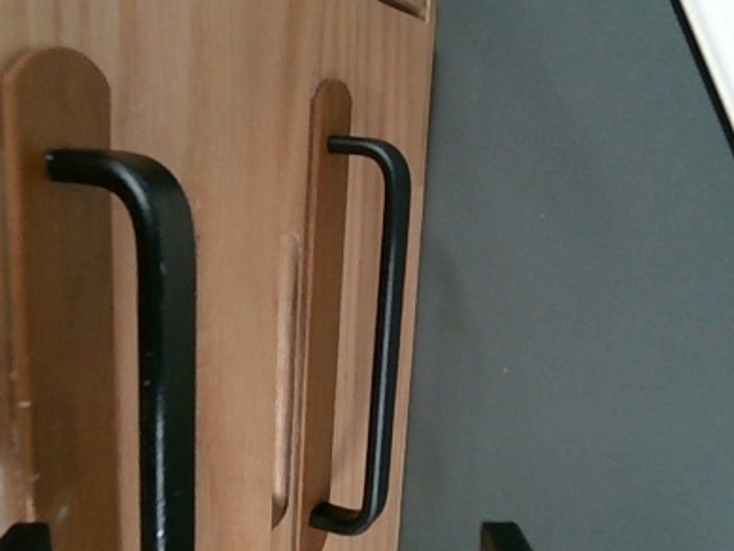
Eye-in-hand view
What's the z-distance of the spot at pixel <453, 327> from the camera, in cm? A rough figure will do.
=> It's about 42 centimetres away.
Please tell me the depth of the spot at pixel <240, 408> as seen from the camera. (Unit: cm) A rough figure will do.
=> It's 25 centimetres away.
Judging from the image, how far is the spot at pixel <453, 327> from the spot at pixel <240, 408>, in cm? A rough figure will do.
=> Somewhere around 20 centimetres.
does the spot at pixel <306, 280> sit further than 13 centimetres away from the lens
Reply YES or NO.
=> YES.
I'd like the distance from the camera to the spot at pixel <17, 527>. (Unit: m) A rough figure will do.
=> It's about 0.13 metres away.
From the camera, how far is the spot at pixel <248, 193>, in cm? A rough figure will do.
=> Around 24 centimetres.
